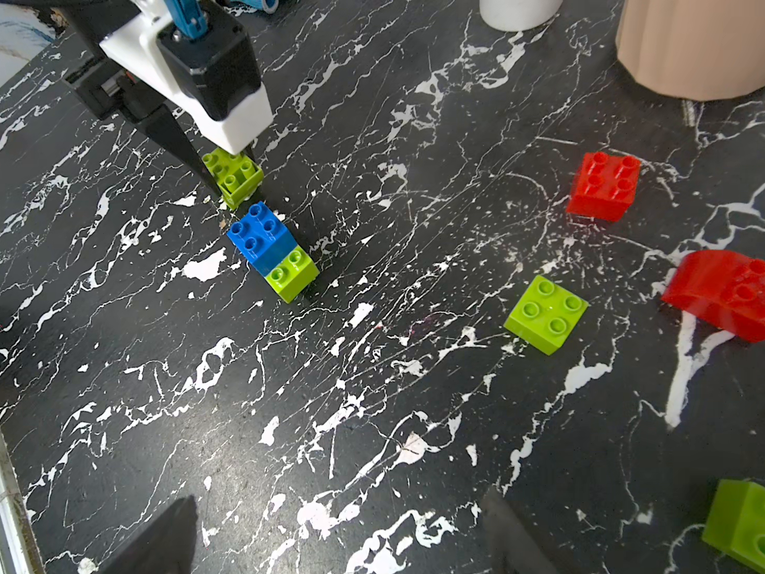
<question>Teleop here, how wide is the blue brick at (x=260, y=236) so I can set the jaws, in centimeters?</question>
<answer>3.7 centimeters</answer>
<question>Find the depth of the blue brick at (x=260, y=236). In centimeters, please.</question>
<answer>22.5 centimeters</answer>
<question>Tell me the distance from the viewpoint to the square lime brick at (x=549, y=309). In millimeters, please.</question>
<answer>206 millimeters</answer>
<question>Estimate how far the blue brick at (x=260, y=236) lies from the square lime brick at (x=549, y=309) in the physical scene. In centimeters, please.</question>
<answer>18.1 centimeters</answer>
